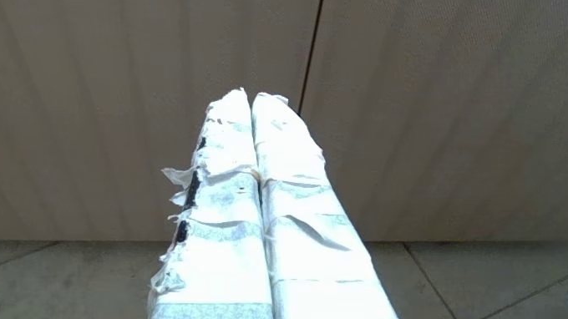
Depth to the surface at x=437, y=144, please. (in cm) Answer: 57.5 cm.
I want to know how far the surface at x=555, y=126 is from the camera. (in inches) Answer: It's roughly 22.2 in from the lens.
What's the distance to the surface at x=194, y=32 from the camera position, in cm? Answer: I'd estimate 41.2 cm.
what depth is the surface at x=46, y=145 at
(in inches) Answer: The surface at x=46, y=145 sits about 20.7 in away.
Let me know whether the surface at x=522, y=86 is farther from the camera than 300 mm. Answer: yep
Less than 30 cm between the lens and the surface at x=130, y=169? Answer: nope
